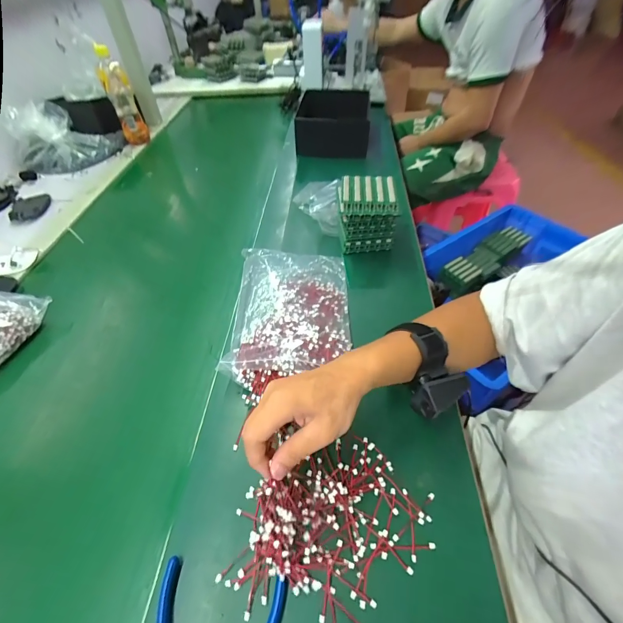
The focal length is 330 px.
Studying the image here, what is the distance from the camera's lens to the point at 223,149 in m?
1.477

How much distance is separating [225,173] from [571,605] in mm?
1713

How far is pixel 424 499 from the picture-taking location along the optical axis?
0.320 metres

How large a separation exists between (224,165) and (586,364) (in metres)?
1.589

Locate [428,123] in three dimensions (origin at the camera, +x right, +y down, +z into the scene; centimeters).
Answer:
(45.6, -72.9, 127.2)

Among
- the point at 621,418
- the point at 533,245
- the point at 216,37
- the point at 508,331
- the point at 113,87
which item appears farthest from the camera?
the point at 216,37

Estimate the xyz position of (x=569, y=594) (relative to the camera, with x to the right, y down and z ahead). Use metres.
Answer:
(0.253, 0.278, 0.321)

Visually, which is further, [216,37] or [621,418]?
[216,37]

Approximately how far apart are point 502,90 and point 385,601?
4.733 ft

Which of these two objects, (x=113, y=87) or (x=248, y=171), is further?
(x=248, y=171)

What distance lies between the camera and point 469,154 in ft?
3.809

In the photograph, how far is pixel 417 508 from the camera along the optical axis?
0.316 m

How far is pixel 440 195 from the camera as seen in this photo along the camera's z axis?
1.273m

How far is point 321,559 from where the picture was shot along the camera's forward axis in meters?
0.286

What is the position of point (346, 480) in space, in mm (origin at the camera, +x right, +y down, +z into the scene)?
(35, 171, 332)

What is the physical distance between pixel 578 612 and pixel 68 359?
26.31 inches

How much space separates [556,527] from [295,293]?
1.271ft

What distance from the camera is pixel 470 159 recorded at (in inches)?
46.20

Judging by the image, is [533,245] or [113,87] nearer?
[113,87]

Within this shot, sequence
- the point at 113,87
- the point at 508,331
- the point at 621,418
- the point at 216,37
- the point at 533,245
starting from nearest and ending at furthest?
the point at 621,418
the point at 508,331
the point at 113,87
the point at 533,245
the point at 216,37

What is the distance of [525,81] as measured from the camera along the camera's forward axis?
3.923ft

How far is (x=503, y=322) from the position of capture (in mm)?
339

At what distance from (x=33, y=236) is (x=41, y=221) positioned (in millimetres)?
61
